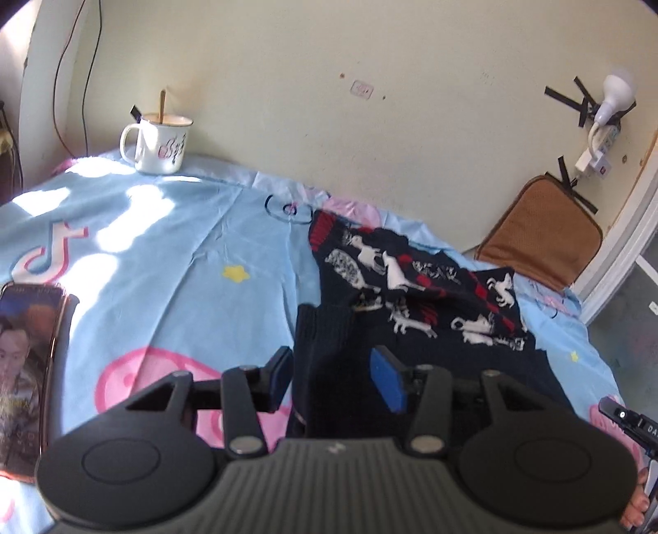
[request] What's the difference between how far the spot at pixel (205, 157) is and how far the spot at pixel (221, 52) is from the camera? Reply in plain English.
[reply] The extra depth of the spot at pixel (205, 157) over the spot at pixel (221, 52) is 0.110 meters.
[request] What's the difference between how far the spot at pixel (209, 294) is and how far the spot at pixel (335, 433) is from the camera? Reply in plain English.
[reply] The extra depth of the spot at pixel (209, 294) over the spot at pixel (335, 433) is 0.073 meters.
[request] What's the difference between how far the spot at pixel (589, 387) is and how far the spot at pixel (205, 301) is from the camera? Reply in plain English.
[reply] The extra depth of the spot at pixel (589, 387) over the spot at pixel (205, 301) is 0.131 meters.
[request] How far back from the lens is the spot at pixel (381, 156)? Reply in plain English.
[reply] Measured from the camera, the spot at pixel (381, 156) is 0.509 meters away.
